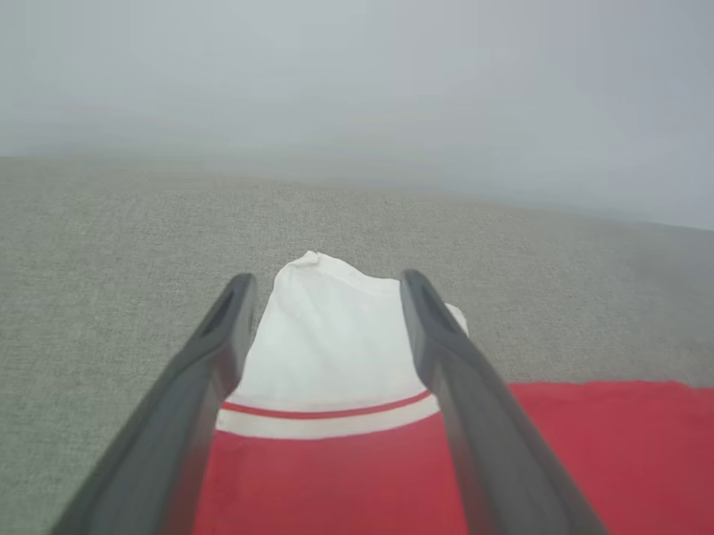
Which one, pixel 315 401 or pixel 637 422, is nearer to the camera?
pixel 315 401

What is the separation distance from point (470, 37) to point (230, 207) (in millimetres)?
345

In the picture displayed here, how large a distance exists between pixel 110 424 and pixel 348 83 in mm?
428

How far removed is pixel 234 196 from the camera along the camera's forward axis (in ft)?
1.078

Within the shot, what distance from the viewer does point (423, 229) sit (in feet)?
1.131

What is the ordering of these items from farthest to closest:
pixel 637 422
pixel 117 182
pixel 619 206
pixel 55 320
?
pixel 619 206 > pixel 117 182 > pixel 637 422 > pixel 55 320

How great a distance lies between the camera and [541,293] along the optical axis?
31.3 centimetres

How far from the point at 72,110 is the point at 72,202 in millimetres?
271

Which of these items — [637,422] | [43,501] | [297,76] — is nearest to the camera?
[43,501]

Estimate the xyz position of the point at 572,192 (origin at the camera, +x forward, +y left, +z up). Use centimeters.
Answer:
(62.3, -36.8, 13.0)

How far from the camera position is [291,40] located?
15.93 inches

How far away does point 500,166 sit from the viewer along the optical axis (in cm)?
57.0

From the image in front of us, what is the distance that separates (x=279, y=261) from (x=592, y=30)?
465 mm

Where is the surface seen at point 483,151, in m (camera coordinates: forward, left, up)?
(0.545, -0.190, 0.175)

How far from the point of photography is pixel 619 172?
1.951 ft

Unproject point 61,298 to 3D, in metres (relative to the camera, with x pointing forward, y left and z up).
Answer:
(0.221, 0.187, -0.020)

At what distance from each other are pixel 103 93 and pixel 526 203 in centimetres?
65.6

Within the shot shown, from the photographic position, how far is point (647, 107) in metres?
0.507

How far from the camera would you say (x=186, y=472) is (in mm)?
60

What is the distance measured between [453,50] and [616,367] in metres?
0.378

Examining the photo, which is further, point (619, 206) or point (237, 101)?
point (619, 206)

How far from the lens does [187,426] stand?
0.207 feet

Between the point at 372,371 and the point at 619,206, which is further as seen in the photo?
the point at 619,206
